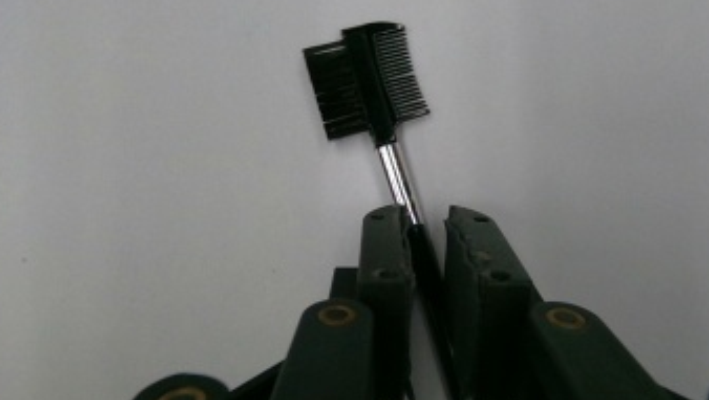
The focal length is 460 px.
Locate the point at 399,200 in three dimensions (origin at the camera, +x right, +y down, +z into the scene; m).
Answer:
(0.012, 0.000, 0.121)

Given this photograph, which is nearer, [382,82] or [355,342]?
[355,342]

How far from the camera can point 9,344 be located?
13.8 centimetres

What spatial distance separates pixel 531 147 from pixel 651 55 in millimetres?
44

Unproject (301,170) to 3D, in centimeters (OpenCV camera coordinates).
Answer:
(-1.5, -0.9, 13.4)

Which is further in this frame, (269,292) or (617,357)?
(269,292)

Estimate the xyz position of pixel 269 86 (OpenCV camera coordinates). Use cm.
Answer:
(-2.4, -3.3, 13.5)

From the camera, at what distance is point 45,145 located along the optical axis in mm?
139

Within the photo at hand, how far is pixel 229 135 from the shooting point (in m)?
0.135

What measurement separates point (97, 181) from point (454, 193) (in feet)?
0.341

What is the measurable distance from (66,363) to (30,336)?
13 mm

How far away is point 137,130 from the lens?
0.450ft

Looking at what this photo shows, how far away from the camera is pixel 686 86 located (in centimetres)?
12.6

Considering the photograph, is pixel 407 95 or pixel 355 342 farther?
pixel 407 95

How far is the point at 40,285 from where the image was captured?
0.452 feet

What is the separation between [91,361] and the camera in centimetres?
13.6

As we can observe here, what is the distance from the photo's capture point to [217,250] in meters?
0.135

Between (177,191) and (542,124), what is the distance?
108 mm

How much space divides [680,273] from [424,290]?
0.078m

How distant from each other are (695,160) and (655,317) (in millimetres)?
47

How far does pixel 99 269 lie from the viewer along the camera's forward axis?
13.7 cm
